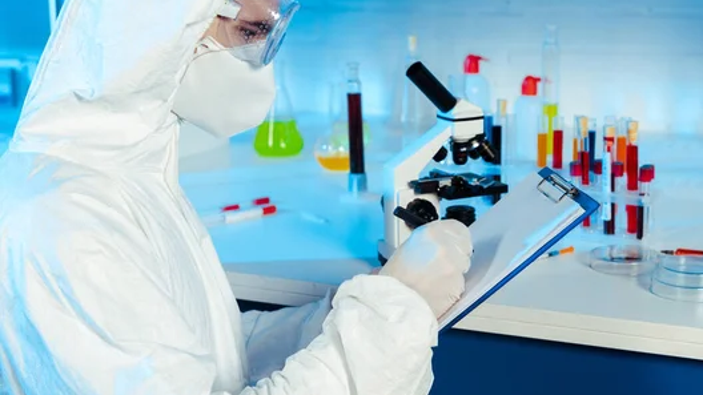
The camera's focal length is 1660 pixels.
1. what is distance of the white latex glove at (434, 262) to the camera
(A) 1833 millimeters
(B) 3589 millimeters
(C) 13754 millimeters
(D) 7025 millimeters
A
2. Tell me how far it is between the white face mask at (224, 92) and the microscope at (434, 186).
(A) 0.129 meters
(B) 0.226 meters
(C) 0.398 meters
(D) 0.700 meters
C
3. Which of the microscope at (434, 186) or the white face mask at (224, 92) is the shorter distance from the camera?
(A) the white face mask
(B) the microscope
A
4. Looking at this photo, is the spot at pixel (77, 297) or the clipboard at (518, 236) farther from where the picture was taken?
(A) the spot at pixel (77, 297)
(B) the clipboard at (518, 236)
B
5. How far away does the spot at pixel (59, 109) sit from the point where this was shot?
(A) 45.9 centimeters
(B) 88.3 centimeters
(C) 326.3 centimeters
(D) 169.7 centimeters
D
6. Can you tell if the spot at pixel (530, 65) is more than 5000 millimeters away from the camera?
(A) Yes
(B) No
B
